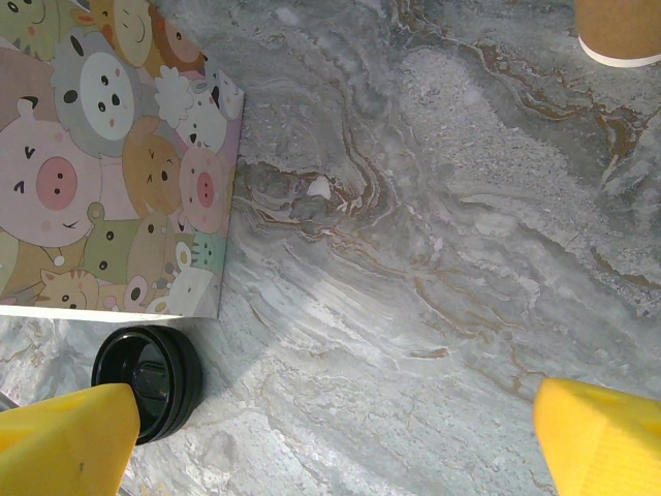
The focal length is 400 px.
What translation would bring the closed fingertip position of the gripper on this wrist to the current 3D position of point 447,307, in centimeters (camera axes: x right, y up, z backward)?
(7.3, -0.2, -16.5)

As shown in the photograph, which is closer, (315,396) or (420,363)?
(420,363)

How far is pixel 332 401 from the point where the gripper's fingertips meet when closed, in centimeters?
20.0

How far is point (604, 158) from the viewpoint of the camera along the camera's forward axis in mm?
236

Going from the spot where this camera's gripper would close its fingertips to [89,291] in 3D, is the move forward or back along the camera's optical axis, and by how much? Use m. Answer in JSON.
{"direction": "forward", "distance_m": 0.123}

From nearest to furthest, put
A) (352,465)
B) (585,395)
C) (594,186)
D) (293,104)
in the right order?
(585,395) < (594,186) < (352,465) < (293,104)

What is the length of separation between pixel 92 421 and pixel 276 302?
0.238 metres

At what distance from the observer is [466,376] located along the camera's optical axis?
0.806 ft

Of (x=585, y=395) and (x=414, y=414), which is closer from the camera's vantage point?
(x=585, y=395)

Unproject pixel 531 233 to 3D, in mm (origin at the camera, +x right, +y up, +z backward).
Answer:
(122, 9, -246)

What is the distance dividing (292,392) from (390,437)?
7.8 cm

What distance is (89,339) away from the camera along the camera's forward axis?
0.405 meters

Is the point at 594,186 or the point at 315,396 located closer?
the point at 594,186

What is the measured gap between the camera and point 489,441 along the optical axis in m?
0.233

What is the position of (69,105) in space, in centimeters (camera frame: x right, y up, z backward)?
(-13.3, 7.2, -20.2)

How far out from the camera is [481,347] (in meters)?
0.245

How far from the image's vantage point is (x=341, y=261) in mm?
298

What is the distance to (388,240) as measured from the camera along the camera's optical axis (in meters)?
0.285

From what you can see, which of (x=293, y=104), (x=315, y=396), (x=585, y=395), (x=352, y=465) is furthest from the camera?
(x=293, y=104)

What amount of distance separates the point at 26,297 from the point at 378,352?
200mm

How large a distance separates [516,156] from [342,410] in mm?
205

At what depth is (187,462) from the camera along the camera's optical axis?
0.323m

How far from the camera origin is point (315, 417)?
0.928ft

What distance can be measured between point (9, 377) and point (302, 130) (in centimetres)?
43.2

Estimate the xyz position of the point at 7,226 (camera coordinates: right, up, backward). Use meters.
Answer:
(-0.143, 0.010, -0.176)

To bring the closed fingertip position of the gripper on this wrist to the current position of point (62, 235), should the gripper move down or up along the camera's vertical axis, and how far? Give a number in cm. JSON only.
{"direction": "up", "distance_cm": 4.2}

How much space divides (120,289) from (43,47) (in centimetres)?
13.0
